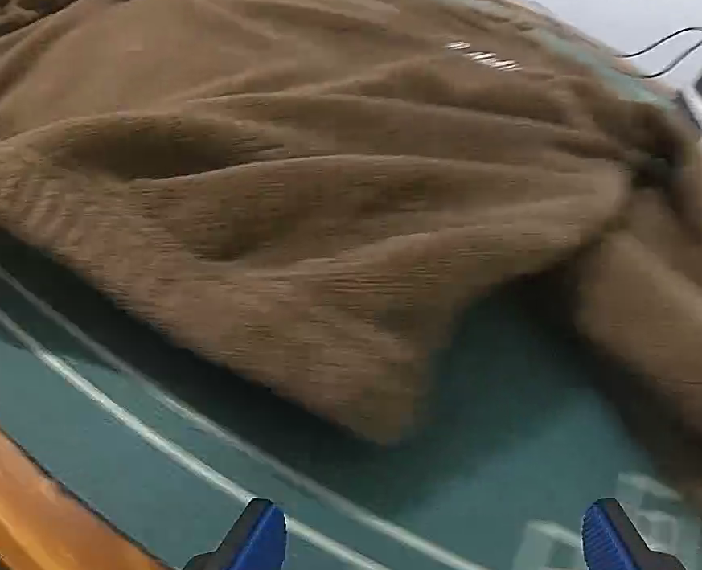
(1) Report the depth value at the mat @ <490, 476>. Answer in a sentence.
Solution: The camera is 5.5 inches from the mat @ <490, 476>.
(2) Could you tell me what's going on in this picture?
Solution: A brown, soft-looking knitted garment lies rumpled on a dark green surface with pale markings, with two blue gripper tips visible at the bottom edge.
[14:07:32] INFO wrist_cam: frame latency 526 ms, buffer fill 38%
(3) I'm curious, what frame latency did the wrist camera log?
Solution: The logged frame latency was 526 ms.
(4) Tell me how far into the scene the spot at <537, 421> sits, measured from the camera. Answer in a sentence.
Solution: The camera is 6.2 inches from the spot at <537, 421>.
(5) Depth reading at the spot at <36, 451>? Answer in a sentence.
Solution: The spot at <36, 451> sits about 4.5 inches away.
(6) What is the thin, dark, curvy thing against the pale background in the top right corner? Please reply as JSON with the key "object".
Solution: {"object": "cable"}
(7) in the picture how much farther away the spot at <576, 360> is than the spot at <645, 474>
Answer in a sentence.
Solution: The gap is 1.2 inches.
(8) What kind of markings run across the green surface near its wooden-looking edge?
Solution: Pale curved lines run alongside each other across it.
